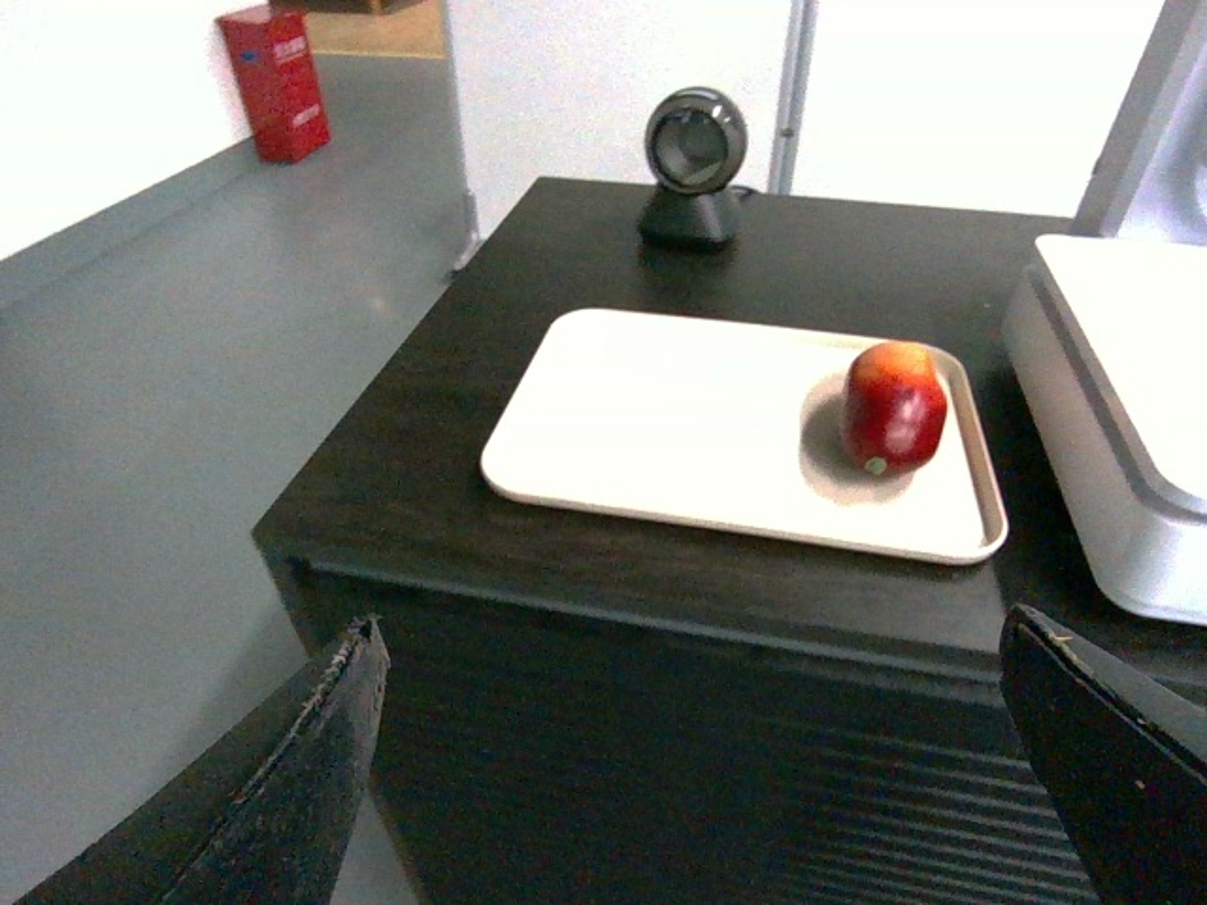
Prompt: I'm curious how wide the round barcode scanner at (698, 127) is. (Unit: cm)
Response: 8.0 centimetres

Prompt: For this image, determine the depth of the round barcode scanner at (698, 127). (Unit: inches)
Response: 26.4 inches

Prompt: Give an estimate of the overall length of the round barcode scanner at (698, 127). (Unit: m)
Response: 0.137 metres

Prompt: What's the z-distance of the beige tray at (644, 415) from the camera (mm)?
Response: 516 millimetres

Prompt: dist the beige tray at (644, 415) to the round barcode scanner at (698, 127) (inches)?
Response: 12.3 inches

